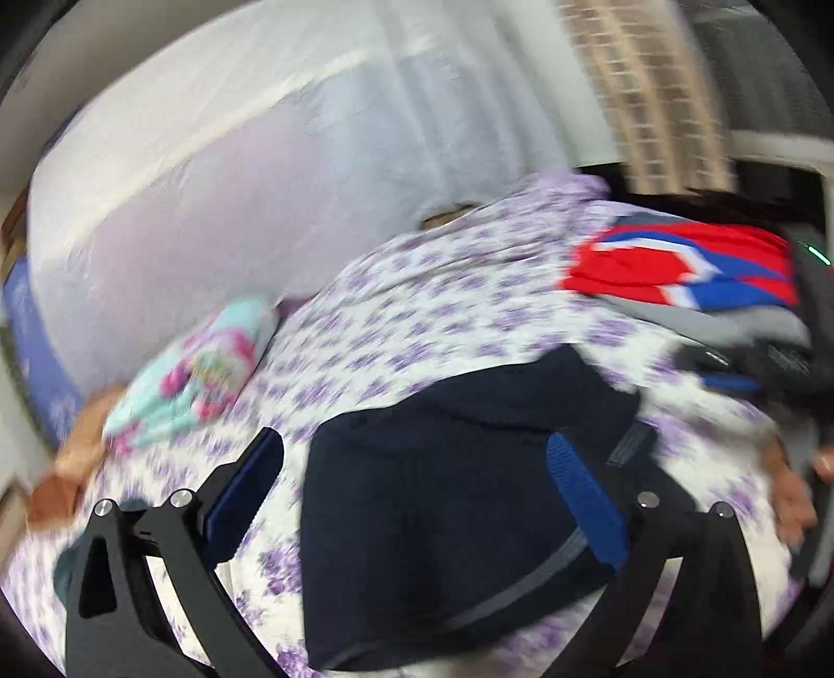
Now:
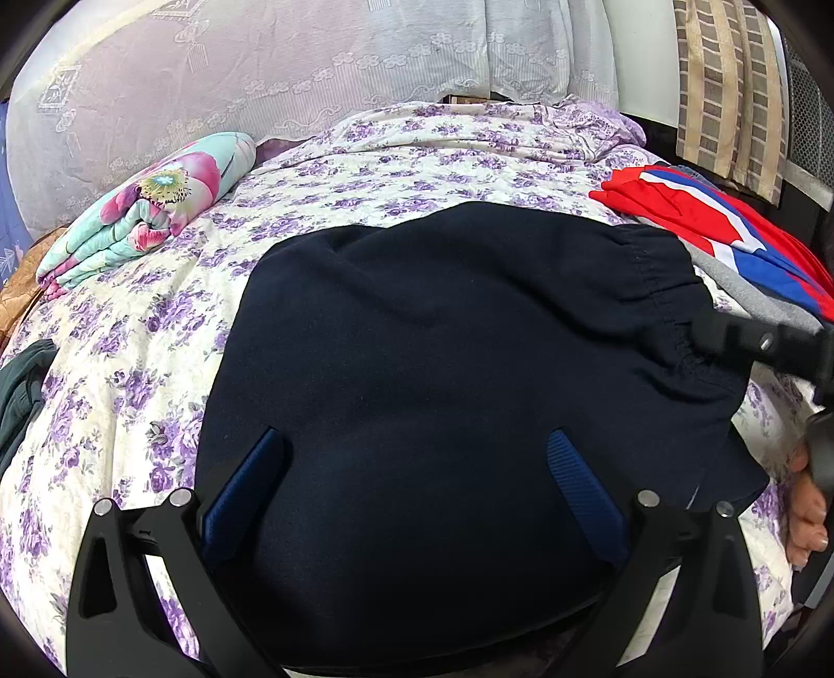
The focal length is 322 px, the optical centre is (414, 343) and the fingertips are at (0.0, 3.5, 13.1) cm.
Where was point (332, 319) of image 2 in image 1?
[373, 486]
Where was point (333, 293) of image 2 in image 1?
[370, 463]
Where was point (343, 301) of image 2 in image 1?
[378, 468]
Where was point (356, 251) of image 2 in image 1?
[377, 423]
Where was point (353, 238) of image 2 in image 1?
[371, 416]
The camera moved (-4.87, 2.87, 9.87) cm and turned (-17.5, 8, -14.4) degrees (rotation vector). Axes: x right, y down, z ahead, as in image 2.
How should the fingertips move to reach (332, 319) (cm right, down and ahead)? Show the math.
Match in image 1: (373, 486)
Lens distortion: too large to triangulate
Estimated depth ≈ 12.9 cm
Right of the camera = (x − centre x) × depth / focal length = (332 − 414) × 12.9 / 322 = -3.3 cm
Down from the camera = (y − centre y) × depth / focal length = (319 − 343) × 12.9 / 322 = -1.0 cm
From the fingertips = (right, down, depth) − fingertips = (-3.3, -1.0, 12.9) − (0.0, 3.5, 13.1) = (-3.3, -4.5, -0.2) cm
Is that point where the fingertips would close? no
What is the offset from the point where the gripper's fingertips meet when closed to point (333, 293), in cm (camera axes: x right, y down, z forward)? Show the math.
Match in image 1: (370, 463)
Lens distortion: too large to triangulate
Estimated depth ≈ 13.4 cm
Right of the camera = (x − centre x) × depth / focal length = (333 − 414) × 13.4 / 322 = -3.4 cm
Down from the camera = (y − centre y) × depth / focal length = (293 − 343) × 13.4 / 322 = -2.1 cm
From the fingertips = (right, down, depth) − fingertips = (-3.4, -2.1, 13.4) − (0.0, 3.5, 13.1) = (-3.4, -5.6, 0.3) cm
Is that point where the fingertips would close? no
